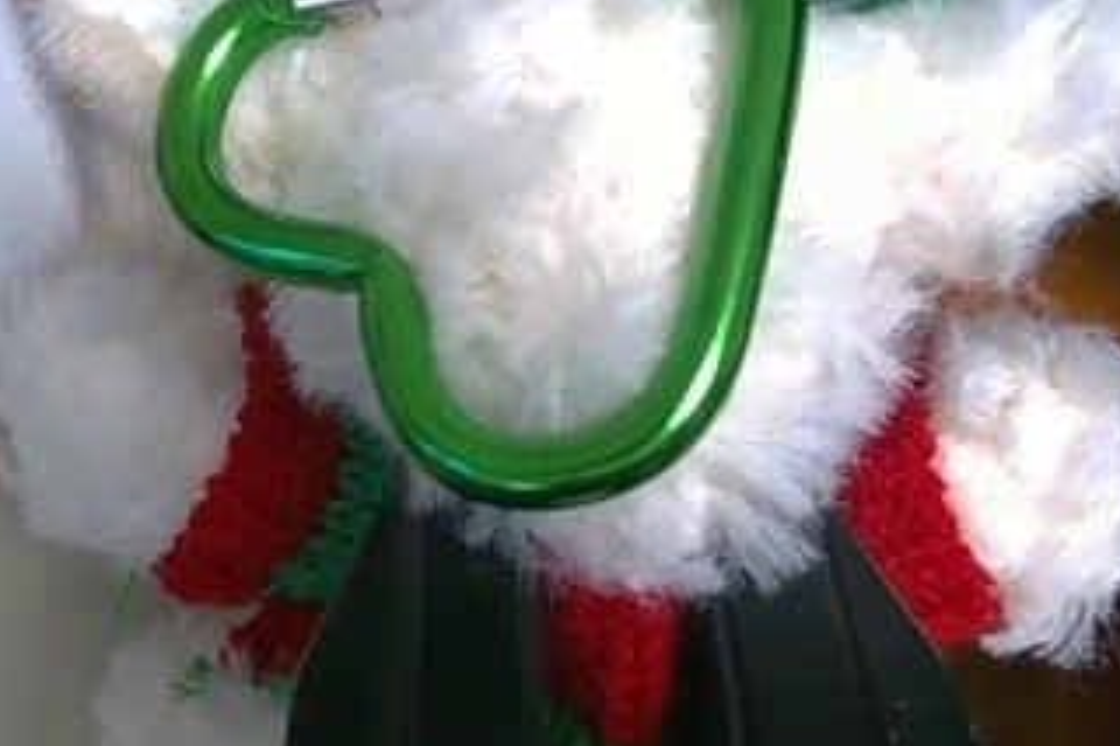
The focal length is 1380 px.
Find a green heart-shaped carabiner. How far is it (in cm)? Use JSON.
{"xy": [607, 457], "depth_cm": 7.4}
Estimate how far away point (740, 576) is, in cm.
7.9
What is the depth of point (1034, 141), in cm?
8.9
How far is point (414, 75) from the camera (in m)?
0.084
